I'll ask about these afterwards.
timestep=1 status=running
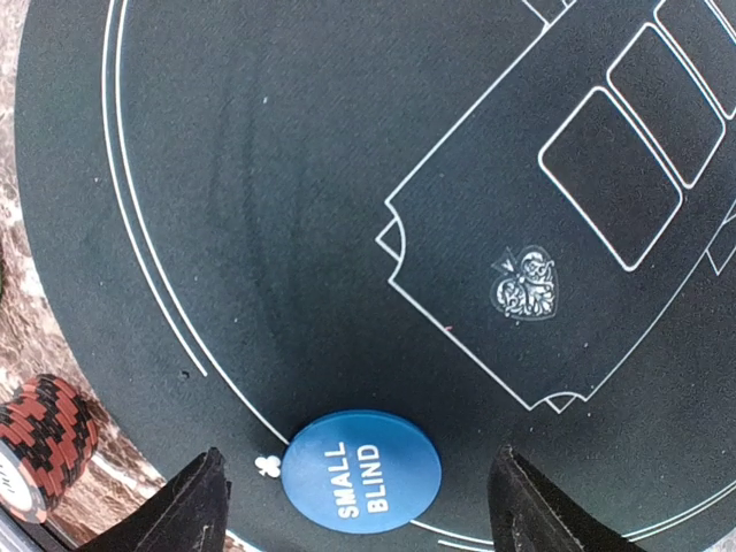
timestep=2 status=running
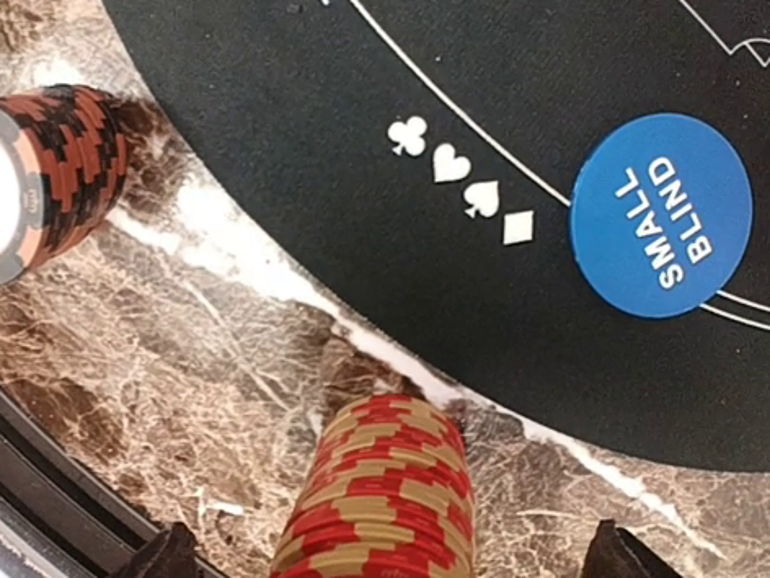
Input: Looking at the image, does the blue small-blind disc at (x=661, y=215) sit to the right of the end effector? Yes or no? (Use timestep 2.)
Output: Yes.
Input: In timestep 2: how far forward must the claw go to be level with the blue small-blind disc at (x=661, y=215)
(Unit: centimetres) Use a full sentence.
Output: The forward distance from the fingertips along the gripper's axis to the blue small-blind disc at (x=661, y=215) is 5.3 cm.
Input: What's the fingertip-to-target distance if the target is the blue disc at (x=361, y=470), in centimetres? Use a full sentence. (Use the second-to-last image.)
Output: The straight-line distance between the gripper tips and the blue disc at (x=361, y=470) is 1.5 cm.
